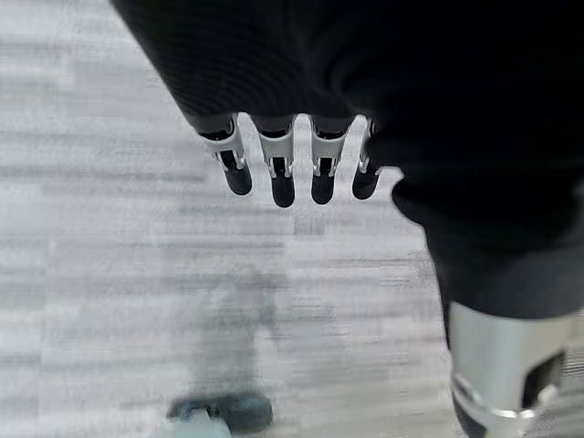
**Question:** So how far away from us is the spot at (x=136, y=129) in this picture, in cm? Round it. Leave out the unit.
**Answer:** 54

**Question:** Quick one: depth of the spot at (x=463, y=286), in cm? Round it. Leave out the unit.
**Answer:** 7

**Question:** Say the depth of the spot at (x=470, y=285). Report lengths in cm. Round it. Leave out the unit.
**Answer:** 7

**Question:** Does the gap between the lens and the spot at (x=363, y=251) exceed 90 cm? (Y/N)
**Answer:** N

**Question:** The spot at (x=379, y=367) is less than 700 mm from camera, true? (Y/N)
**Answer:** Y

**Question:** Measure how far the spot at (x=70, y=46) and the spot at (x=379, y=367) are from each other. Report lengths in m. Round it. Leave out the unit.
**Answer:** 0.85

